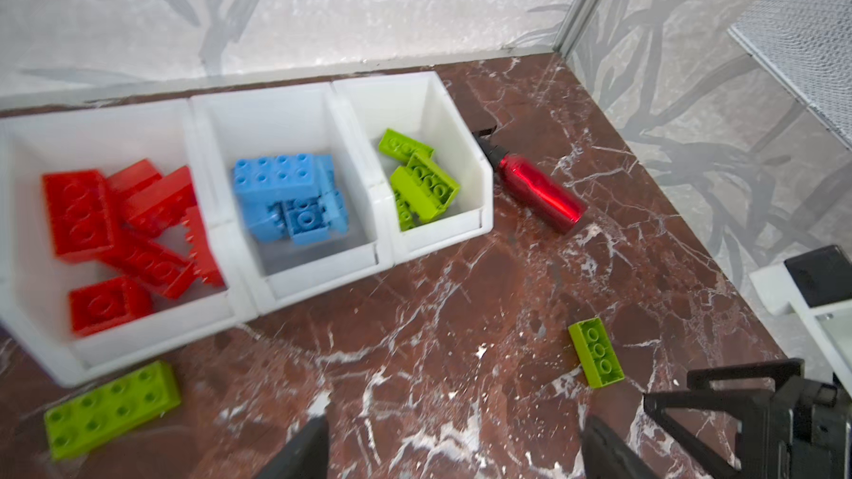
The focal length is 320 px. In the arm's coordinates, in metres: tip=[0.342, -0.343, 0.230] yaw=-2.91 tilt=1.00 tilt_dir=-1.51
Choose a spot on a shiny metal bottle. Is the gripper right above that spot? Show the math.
Shiny metal bottle: at (538, 193)
Spot straight below the gripper: (386, 445)
Gap right in the picture ≈ 0.156 m
Gap up in the picture ≈ 0.253 m
Picture right, in the arm's axes = (cos(yaw), sin(yaw)) = (cos(-2.91), sin(-2.91)) = (-0.973, -0.230)
Picture up, in the arm's axes = (-sin(yaw), cos(yaw)) = (0.230, -0.973)
Move = gap right * picture right + gap up * picture up = 0.156 * (-0.973, -0.230) + 0.253 * (0.230, -0.973) = (-0.094, -0.282) m
Goal = tip + move = (0.342, -0.343) + (-0.094, -0.282) = (0.248, -0.625) m
Length of the move = sqrt((-0.094)^2 + (-0.282)^2) = 0.297 m
Lined up (within 0.02 m)? 0.297 >= 0.02, so no
